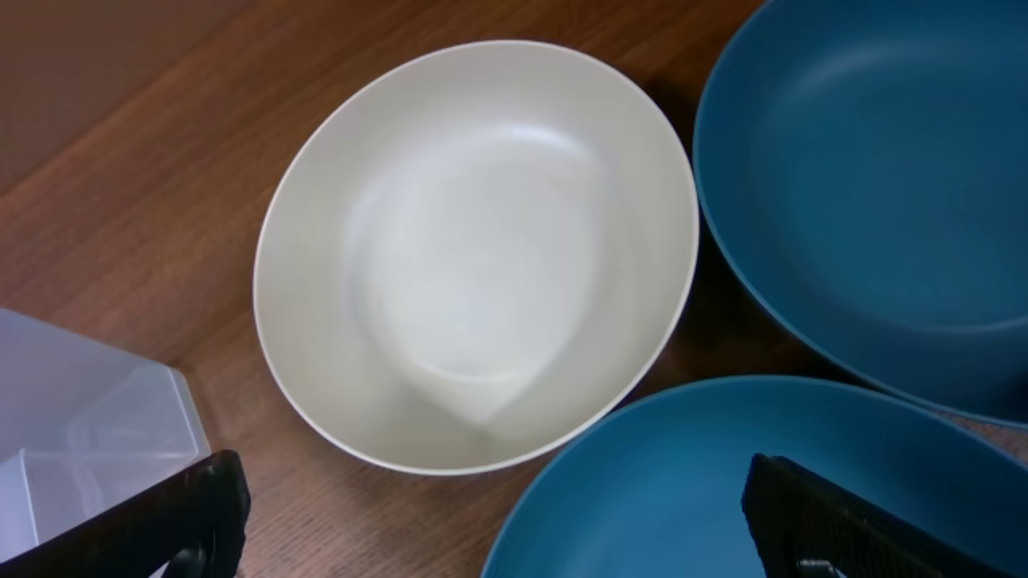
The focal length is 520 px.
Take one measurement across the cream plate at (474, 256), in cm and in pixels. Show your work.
Actual size ≈ 20.2 cm
Edges: (310, 423), (641, 92)
Size in pixels = √((641 − 310)² + (423 − 92)²) = 468 px
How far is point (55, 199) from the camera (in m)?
0.39
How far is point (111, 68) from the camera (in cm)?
38.2
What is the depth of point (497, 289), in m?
0.26
